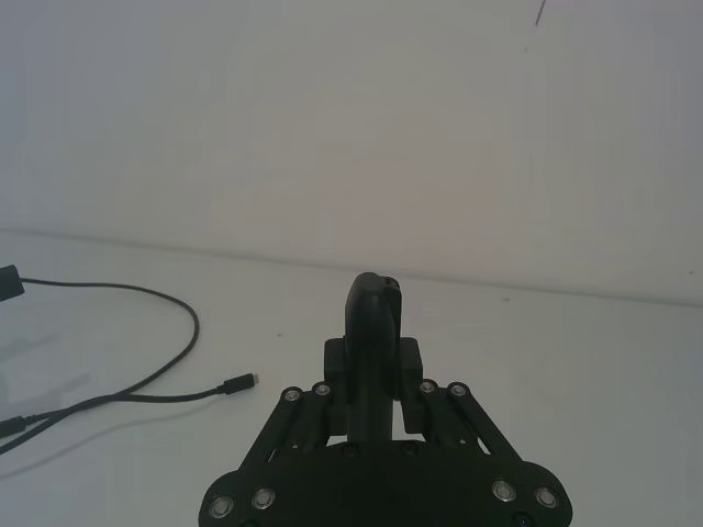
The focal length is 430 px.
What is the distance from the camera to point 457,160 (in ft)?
1.519

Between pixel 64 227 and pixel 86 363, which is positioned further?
pixel 64 227

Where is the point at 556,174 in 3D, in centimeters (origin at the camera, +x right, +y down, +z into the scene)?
(21.8, -9.5, 45.1)

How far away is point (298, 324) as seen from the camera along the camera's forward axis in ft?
1.520

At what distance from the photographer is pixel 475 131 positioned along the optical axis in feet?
1.438

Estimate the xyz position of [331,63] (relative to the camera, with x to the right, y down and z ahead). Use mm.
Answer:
(-19, -212, 451)

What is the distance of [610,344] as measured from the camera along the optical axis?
1.428 ft

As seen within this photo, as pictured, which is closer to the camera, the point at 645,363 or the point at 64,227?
the point at 645,363

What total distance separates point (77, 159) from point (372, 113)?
1.251ft

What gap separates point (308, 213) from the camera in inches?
21.74

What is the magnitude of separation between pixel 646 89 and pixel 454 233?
0.745 ft

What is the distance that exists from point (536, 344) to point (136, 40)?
52.6 centimetres

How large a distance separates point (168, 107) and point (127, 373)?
0.982 ft

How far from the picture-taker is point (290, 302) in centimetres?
50.3

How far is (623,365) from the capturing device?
409mm

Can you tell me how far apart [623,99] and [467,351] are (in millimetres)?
282

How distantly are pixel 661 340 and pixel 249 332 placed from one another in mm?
428

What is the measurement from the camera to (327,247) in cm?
56.0

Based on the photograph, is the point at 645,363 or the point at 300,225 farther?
the point at 300,225

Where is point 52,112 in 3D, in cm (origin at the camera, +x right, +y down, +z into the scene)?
(-35.8, -18.3, 51.4)

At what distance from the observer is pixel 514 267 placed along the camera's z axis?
51.7 centimetres
